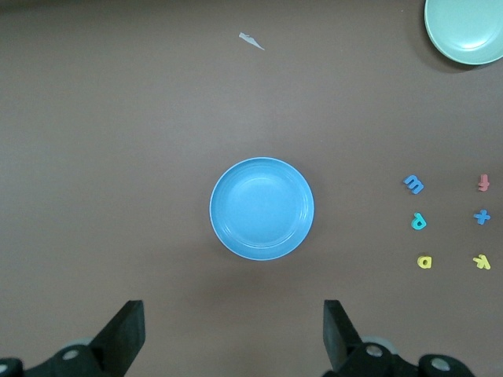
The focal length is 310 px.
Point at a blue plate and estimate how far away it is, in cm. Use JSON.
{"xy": [261, 203], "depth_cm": 59.2}
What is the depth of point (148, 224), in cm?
59.6
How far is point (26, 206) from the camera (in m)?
0.587
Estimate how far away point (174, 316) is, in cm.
61.4
